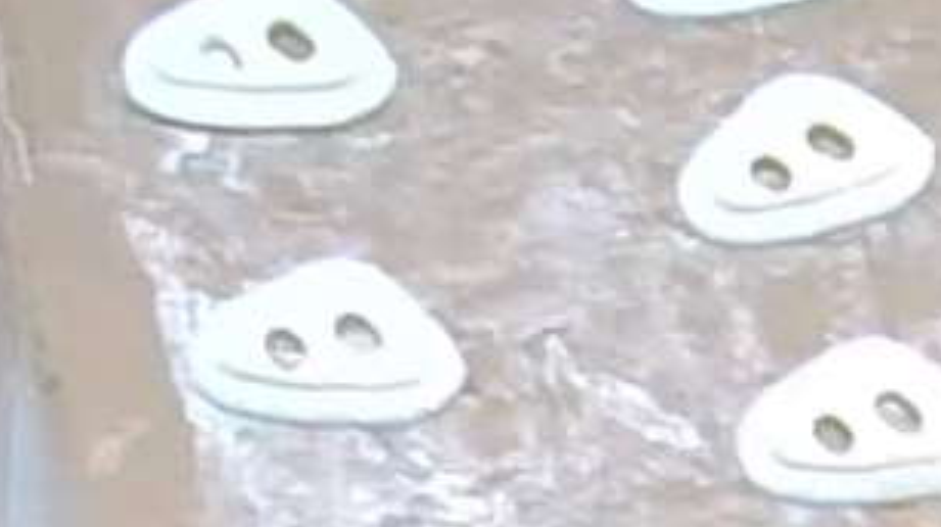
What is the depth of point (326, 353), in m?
0.225
